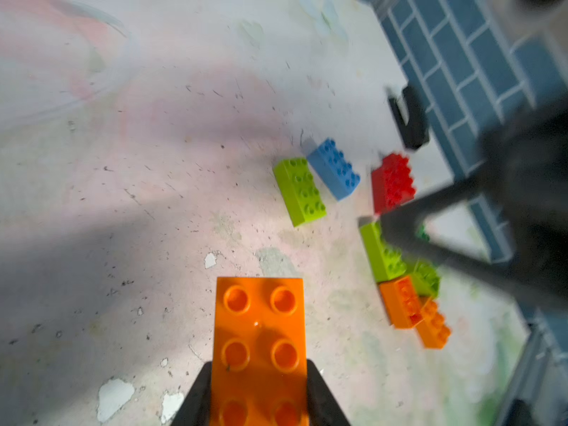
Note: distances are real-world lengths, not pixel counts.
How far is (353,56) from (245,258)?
41.9 cm

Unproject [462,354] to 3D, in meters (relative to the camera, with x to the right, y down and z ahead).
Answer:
(0.254, 0.192, 0.364)

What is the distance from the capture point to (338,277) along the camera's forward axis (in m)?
0.265

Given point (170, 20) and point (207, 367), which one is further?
point (170, 20)

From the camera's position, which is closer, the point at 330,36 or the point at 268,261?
the point at 268,261

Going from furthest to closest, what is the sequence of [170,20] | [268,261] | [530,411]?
[530,411]
[170,20]
[268,261]

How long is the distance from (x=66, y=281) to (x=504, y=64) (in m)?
0.729

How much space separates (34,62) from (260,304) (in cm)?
23.2

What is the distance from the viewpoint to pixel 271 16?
352 mm

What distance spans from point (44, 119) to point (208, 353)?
194 millimetres

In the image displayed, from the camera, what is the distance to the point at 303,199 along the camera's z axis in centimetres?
24.0

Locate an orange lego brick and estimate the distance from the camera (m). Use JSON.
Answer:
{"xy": [258, 332], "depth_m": 0.080}

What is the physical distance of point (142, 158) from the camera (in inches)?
7.19

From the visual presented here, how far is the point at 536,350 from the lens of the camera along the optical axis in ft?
1.602

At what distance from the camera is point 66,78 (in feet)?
0.556

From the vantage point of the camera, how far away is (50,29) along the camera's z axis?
0.571 ft

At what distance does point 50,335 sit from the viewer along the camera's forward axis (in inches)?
4.71

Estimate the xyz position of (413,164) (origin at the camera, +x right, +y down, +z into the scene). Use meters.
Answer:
(0.230, -0.081, 0.469)
